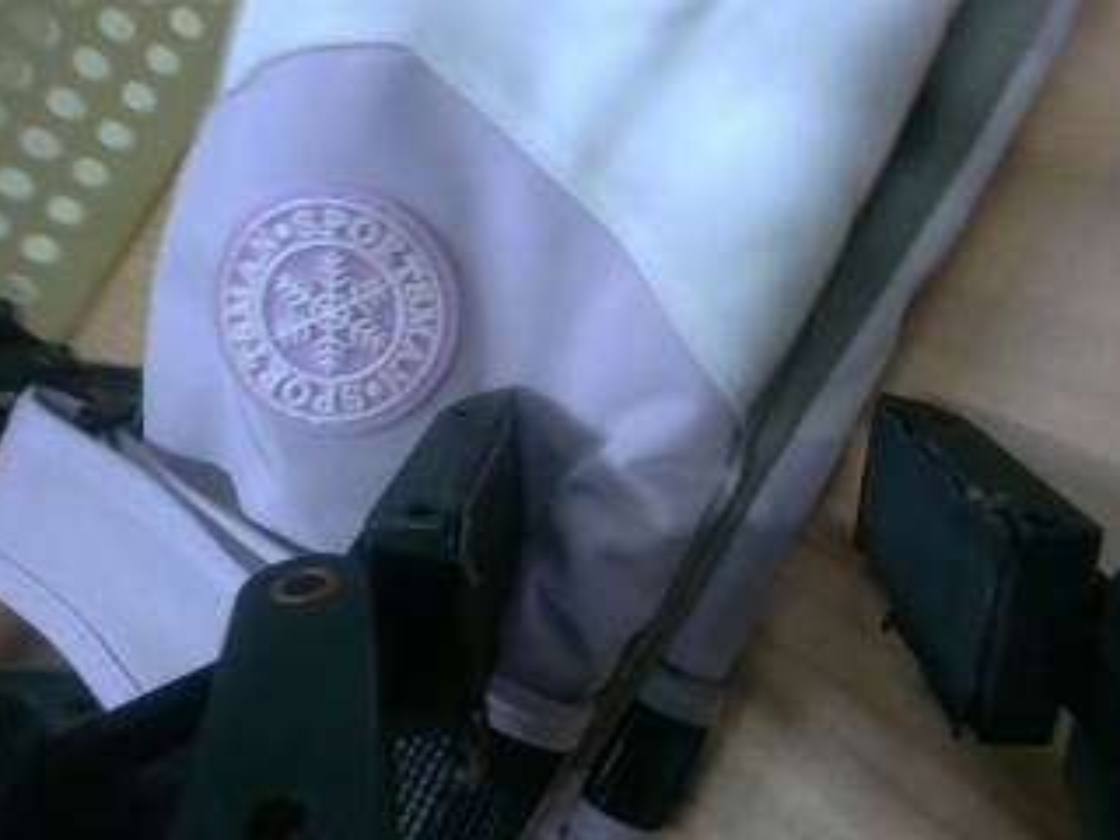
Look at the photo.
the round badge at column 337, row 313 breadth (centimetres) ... 3.2
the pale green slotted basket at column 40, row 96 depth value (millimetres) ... 232
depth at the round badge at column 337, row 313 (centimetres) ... 9.9
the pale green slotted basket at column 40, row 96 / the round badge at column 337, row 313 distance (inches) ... 8.3
